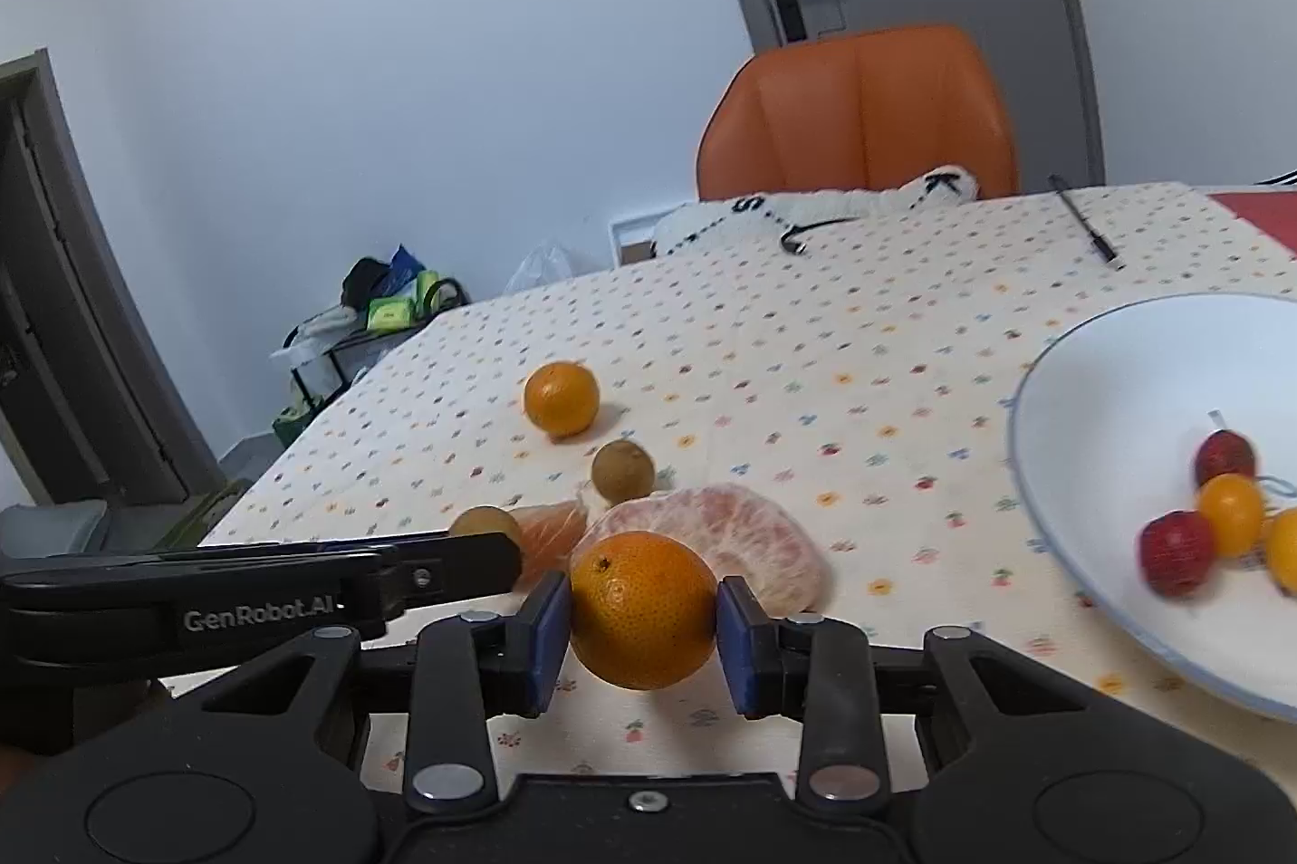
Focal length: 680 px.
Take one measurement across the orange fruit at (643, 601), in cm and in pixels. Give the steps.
True span ≈ 3.2 cm
Edges: (643, 532), (643, 689)
Span in the image = 689 − 532 = 157 px
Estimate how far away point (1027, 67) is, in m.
1.339
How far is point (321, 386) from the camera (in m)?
2.064
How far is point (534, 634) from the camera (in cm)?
10.0
